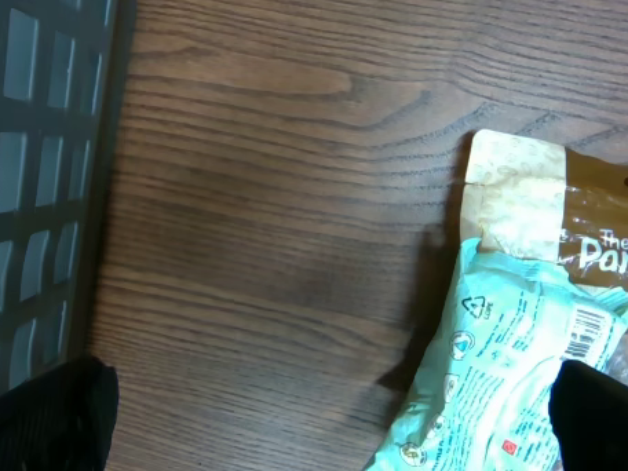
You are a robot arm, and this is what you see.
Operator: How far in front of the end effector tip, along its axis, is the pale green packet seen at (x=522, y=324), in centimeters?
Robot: That'd be 7.4 cm.
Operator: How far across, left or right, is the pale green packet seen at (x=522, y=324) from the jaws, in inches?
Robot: Something like 3.2 in to the right.
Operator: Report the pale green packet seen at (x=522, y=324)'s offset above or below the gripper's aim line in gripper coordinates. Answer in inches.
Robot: Shift 1.7 in down.
